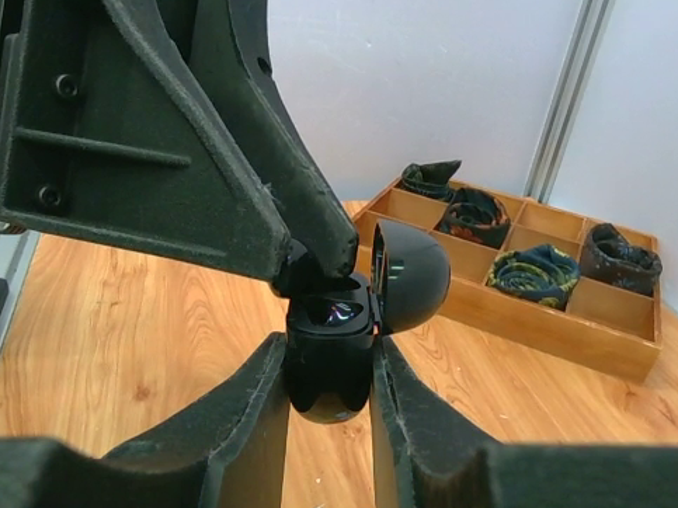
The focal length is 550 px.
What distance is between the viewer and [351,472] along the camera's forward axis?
0.40m

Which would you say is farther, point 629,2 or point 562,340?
point 629,2

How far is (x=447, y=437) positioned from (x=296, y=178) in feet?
0.30

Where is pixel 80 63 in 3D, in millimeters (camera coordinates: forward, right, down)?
(151, -70, -52)

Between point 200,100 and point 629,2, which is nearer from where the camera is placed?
point 200,100

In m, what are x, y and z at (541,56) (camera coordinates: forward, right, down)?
(0.800, 0.297, -0.289)

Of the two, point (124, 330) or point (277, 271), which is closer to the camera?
point (277, 271)

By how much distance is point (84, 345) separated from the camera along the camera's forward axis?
1.591 ft

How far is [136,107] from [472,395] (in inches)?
16.18

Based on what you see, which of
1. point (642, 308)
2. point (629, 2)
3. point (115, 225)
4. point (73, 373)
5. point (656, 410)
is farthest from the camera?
point (629, 2)

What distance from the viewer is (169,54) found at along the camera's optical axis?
139mm

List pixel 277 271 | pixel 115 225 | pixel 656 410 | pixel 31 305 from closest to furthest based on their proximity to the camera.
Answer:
pixel 277 271, pixel 115 225, pixel 656 410, pixel 31 305

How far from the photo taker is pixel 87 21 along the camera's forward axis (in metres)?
0.15

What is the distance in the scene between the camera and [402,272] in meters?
0.12

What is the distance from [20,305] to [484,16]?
0.67 metres

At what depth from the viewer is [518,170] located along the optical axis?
35.11 inches

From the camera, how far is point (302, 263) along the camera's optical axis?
0.14 metres

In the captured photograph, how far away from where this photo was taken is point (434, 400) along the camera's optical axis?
0.10 metres

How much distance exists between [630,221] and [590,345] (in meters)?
0.30

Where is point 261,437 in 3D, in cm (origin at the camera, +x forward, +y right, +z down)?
(9.4, -1.3, 3.2)

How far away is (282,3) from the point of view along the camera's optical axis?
0.67 m

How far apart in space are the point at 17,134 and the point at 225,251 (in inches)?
2.56

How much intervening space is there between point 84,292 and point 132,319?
68 mm
